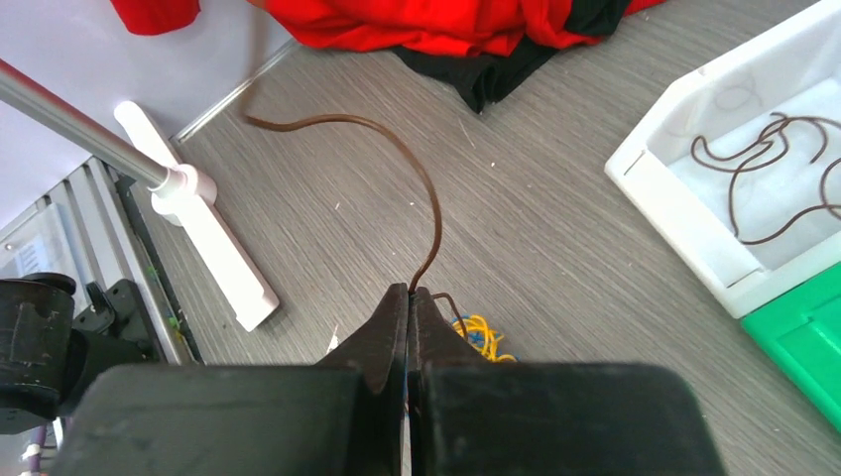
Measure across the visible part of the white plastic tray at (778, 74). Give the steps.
Physical span ≈ 12.4 cm
Edge pixels: (710, 62), (827, 267)
Apparent span = √((827 - 710)² + (267 - 62)²) = 236 px
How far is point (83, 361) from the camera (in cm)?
30.6
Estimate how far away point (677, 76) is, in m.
0.33
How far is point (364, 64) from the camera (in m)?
0.45
